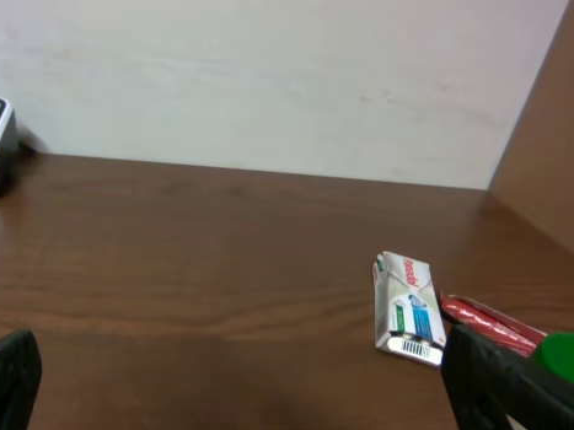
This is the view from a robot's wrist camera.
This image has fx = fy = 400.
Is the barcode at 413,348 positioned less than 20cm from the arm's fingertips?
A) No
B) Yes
A) No

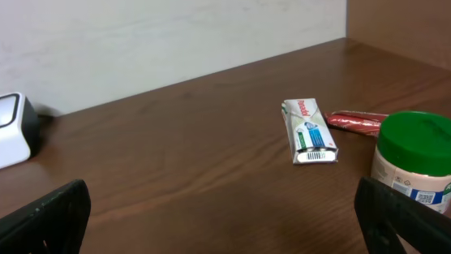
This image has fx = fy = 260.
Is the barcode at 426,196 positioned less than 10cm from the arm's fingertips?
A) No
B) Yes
A) No

